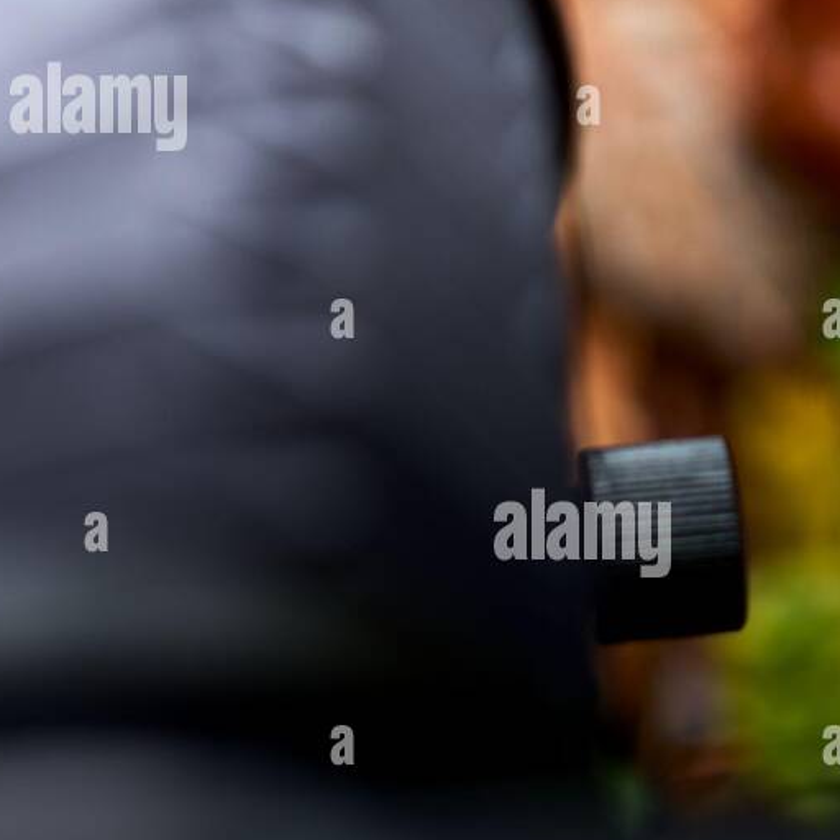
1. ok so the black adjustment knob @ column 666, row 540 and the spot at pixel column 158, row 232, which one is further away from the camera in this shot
The black adjustment knob @ column 666, row 540
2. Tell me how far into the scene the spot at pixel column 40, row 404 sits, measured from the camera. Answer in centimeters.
Approx. 35.5 cm
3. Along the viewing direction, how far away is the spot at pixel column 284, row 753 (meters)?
Approx. 0.338 m
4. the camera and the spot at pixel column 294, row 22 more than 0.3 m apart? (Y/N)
Y
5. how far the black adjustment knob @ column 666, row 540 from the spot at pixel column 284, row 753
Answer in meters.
Approx. 0.099 m
